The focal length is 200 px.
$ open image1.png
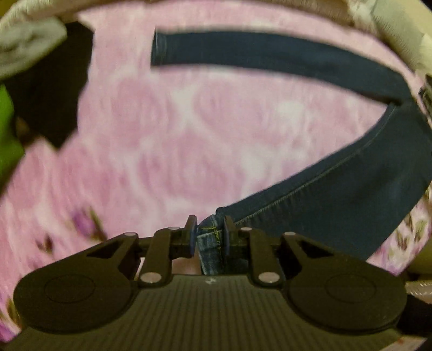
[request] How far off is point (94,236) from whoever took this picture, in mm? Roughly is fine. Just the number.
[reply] 188
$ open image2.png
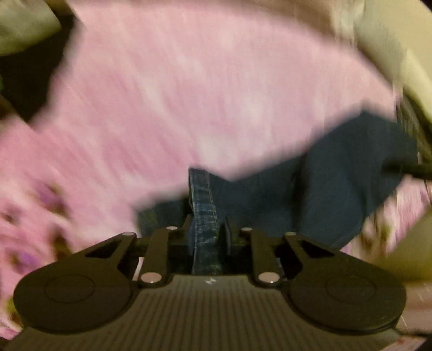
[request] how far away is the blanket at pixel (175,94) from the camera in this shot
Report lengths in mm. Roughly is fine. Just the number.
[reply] 278
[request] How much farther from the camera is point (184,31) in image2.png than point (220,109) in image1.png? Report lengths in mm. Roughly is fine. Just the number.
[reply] 78
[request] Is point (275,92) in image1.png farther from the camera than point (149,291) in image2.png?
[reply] Yep
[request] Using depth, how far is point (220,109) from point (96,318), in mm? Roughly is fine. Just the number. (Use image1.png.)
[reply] 269
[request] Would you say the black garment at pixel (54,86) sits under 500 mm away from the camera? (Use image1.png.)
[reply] Yep
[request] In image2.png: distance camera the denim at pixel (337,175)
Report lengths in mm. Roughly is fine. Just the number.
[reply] 298
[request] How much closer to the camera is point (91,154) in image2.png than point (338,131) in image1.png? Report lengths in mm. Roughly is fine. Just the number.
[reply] 77
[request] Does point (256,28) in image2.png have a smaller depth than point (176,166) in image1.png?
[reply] Nope
